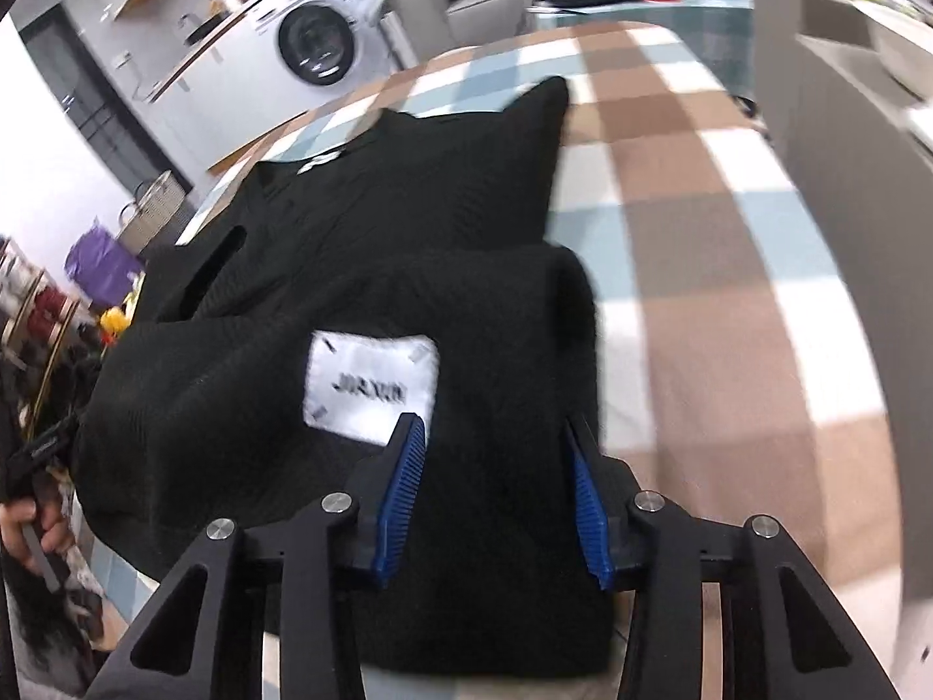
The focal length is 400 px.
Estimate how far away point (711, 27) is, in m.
0.692
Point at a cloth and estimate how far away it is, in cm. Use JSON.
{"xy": [701, 244], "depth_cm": 17.1}
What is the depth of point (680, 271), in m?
0.167
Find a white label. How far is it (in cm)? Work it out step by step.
Location: (371, 384)
Opposite edges: (367, 443), (373, 337)
Span in the image = sqrt((373 - 367)**2 + (443 - 337)**2) = 106 px
Physical span ~ 4.4 cm
Depth = focal length * physical span / span in the image = 400 * 4.4 / 106 = 16.6 cm
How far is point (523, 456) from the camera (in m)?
0.118
